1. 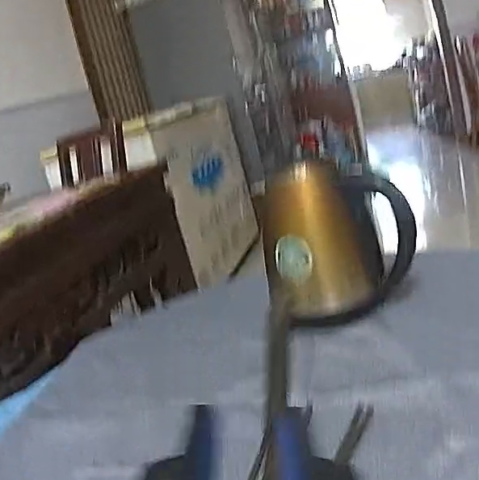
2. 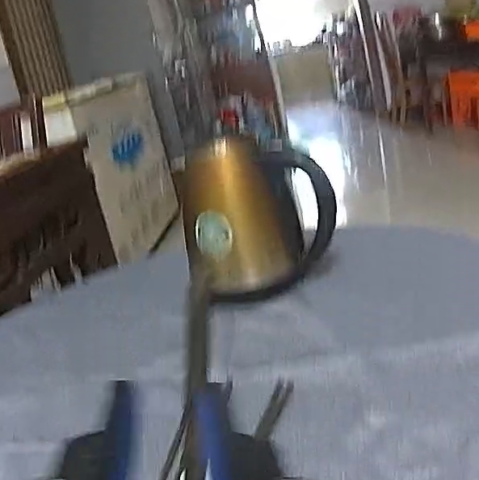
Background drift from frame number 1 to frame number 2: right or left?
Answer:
left
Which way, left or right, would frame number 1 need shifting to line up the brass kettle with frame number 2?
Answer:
left
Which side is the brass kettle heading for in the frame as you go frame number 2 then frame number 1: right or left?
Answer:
right
